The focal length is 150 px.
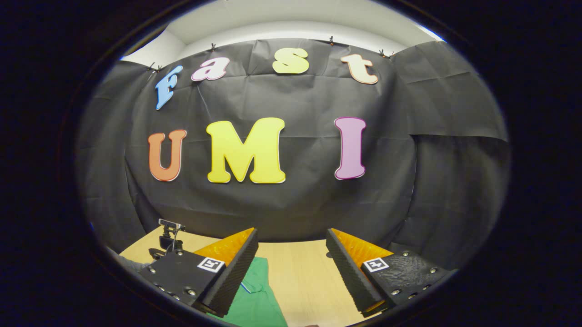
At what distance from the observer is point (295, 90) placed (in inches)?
24.94

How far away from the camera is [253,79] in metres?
0.62

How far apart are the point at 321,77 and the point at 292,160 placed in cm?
54.5

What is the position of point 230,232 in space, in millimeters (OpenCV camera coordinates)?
(-304, 368, 609)

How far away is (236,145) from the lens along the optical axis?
61.3cm

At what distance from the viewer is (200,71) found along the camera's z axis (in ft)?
1.86

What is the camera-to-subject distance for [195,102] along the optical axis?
58.1 centimetres

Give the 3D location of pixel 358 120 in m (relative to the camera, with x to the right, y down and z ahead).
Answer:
(0.326, -0.259, 0.625)

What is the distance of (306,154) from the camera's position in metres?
0.63

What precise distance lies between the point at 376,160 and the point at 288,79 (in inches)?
25.58

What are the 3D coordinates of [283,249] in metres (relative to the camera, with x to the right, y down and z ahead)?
(-0.036, 0.437, 0.583)

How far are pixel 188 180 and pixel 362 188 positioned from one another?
85.6cm

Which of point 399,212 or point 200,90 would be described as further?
point 399,212

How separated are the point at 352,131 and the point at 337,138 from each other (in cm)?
9.1

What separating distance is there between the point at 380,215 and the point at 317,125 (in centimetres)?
63.0

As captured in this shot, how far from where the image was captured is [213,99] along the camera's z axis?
1.947ft

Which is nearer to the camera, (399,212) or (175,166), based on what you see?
(175,166)

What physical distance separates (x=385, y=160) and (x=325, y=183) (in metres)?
0.35

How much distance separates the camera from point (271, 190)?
2.009 feet

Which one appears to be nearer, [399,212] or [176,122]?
[176,122]

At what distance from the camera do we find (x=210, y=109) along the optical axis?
59.7cm
